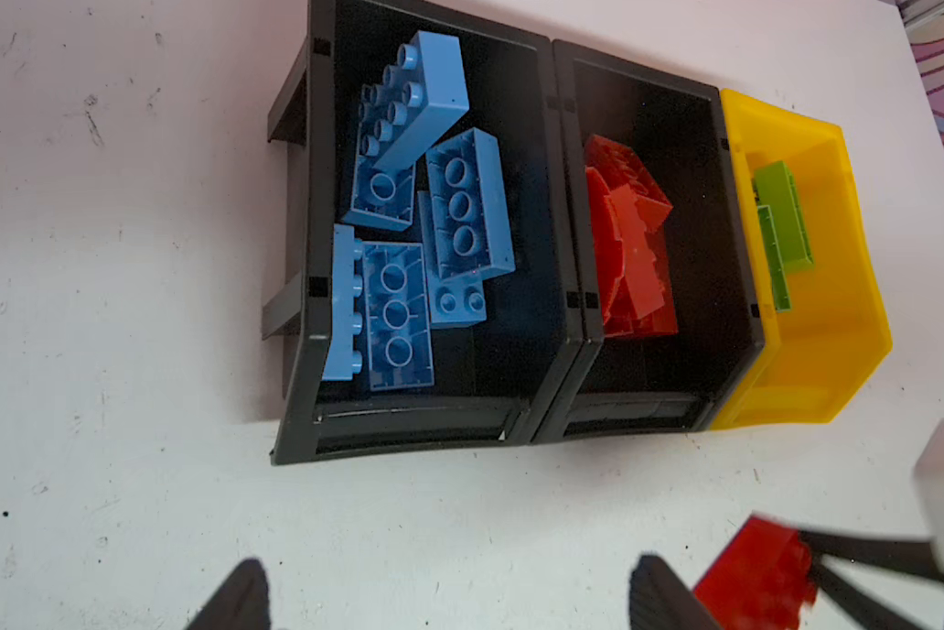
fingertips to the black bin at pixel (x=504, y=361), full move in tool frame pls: Right: 0.027 meters, down: 0.090 meters, forward: 0.177 meters.
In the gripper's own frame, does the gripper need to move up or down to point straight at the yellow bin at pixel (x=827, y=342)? Down.
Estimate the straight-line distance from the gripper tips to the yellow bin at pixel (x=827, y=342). Approx. 0.405 meters.
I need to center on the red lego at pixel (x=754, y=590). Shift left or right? Right.
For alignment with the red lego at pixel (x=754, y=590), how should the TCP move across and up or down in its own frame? Right: 0.126 meters, down: 0.144 meters.
